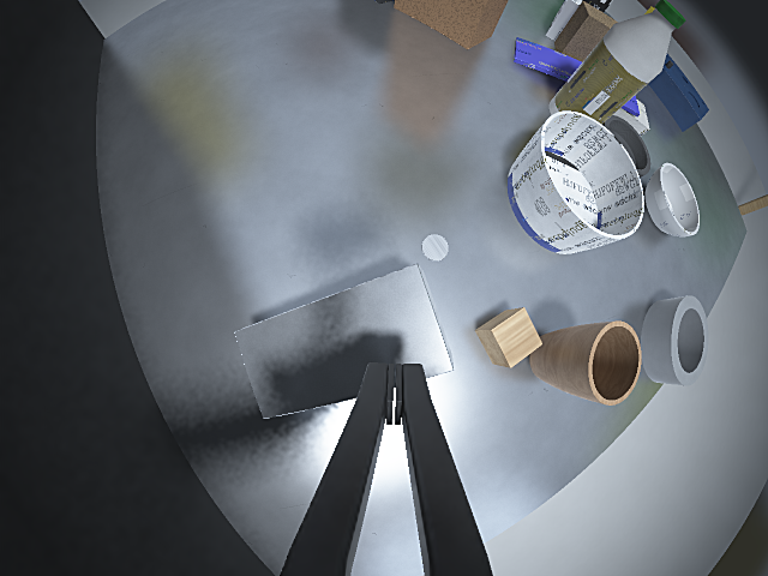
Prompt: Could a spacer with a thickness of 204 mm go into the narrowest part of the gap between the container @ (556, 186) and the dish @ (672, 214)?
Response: Nope

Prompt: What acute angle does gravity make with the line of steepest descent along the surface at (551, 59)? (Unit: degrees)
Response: 82°

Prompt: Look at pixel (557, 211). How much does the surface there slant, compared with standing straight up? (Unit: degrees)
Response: 1°

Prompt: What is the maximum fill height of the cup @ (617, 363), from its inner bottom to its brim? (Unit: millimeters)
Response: 84 mm

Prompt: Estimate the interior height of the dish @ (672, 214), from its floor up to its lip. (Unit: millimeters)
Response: 40 mm

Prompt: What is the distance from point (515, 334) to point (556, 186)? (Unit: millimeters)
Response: 120 mm

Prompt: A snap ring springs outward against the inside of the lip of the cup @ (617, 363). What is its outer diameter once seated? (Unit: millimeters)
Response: 53 mm

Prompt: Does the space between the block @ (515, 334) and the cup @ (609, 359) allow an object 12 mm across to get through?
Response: Nope

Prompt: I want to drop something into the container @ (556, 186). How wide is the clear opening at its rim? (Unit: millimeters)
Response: 121 mm

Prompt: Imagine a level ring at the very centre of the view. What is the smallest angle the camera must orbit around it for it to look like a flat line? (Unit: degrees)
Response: 81°

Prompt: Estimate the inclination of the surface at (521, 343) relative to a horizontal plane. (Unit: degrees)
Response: 0°

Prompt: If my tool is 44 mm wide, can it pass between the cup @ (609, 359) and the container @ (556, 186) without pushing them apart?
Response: Yep

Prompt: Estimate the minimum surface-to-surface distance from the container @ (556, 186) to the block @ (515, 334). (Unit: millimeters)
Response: 74 mm

